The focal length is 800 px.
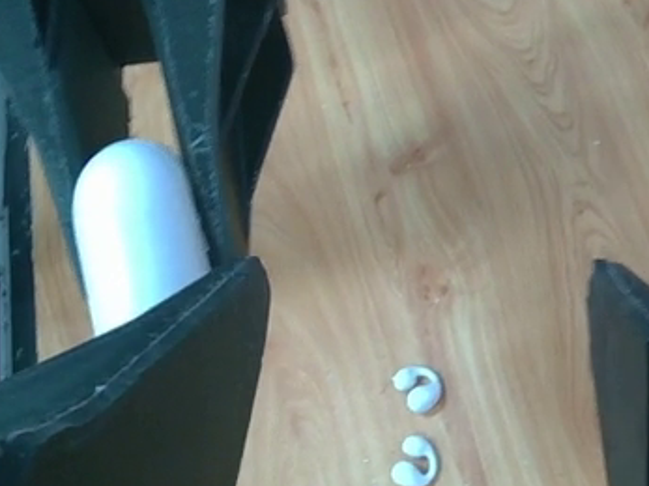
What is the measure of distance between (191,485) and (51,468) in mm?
40

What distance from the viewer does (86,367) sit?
0.100 meters

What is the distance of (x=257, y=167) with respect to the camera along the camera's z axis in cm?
22.1

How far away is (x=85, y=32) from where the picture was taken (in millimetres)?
211

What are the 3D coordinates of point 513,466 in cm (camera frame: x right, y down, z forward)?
(10.1, 11.9, 42.6)

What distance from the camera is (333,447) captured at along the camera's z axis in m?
0.472

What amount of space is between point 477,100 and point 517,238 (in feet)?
0.331

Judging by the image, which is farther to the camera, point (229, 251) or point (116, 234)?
point (229, 251)

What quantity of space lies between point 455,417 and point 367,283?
0.099 meters

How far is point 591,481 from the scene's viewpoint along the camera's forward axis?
0.406 m

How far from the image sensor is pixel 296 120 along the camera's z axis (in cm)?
56.2

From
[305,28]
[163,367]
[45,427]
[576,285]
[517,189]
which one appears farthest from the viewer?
[305,28]

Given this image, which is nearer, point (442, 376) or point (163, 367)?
point (163, 367)

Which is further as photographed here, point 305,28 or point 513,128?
point 305,28

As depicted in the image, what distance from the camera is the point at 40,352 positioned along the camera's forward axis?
58.2cm

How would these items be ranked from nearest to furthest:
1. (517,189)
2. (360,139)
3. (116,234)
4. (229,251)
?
(116,234) < (229,251) < (517,189) < (360,139)

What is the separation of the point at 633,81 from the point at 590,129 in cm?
4.2

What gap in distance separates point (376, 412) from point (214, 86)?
1.032ft

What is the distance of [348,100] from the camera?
55.1cm

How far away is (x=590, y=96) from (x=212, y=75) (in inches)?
13.83

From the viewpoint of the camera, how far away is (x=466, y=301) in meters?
0.467

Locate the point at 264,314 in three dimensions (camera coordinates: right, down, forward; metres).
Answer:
(-0.010, 0.013, 0.154)

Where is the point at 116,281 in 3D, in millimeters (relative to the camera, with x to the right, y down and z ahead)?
(-41, 7, 173)
